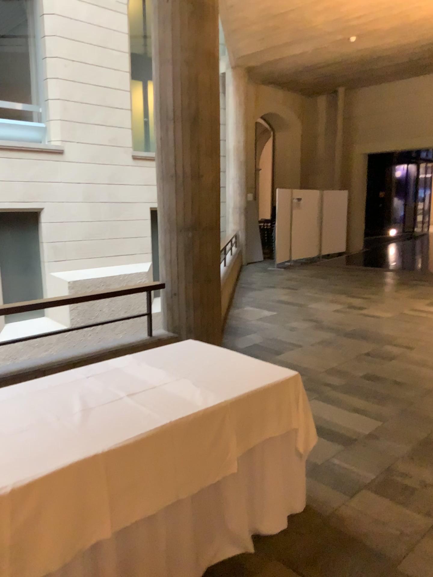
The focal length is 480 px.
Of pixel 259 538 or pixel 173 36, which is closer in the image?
pixel 259 538

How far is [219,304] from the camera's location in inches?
172

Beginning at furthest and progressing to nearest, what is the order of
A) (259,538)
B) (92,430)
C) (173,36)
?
1. (173,36)
2. (259,538)
3. (92,430)

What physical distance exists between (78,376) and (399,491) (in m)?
1.85

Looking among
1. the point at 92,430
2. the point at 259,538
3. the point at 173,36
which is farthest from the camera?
the point at 173,36

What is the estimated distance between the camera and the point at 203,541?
2.03 m

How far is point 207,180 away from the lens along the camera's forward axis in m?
3.81

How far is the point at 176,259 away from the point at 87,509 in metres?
2.52

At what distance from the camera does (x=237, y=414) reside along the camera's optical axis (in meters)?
2.11

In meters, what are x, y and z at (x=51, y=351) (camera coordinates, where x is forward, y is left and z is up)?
(3.39, 1.16, -0.49)

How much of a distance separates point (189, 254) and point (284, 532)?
2197 millimetres

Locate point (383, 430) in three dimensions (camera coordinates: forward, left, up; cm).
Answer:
(336, -118, -104)

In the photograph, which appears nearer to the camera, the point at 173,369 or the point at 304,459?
the point at 173,369

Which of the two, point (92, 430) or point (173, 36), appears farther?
point (173, 36)

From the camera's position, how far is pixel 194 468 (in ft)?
6.36

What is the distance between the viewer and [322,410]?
3709 mm

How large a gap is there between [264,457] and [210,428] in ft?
1.33

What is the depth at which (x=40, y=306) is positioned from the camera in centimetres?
323

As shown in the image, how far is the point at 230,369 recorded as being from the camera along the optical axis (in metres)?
2.49

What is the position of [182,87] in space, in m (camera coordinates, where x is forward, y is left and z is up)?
(3.71, 0.26, 1.51)

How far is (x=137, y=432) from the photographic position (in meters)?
1.79

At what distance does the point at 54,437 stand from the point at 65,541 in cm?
36

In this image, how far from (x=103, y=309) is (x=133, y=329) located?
0.34m
